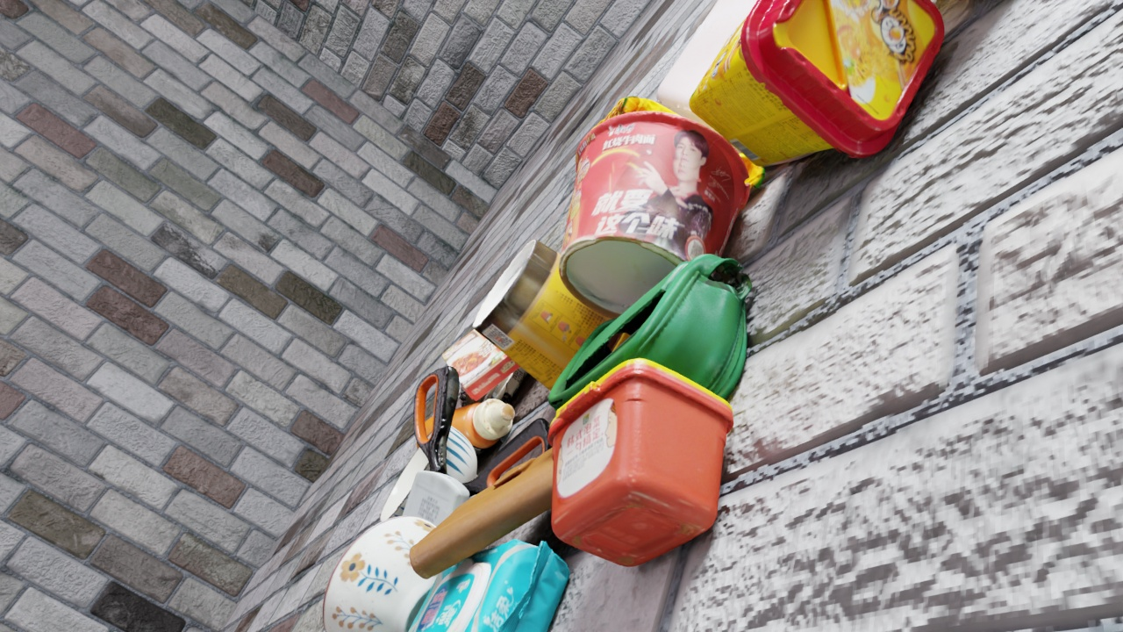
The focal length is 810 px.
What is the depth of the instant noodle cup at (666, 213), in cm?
60.1
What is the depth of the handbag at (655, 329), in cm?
52.2
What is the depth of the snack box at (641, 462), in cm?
42.2
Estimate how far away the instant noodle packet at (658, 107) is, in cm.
65.7
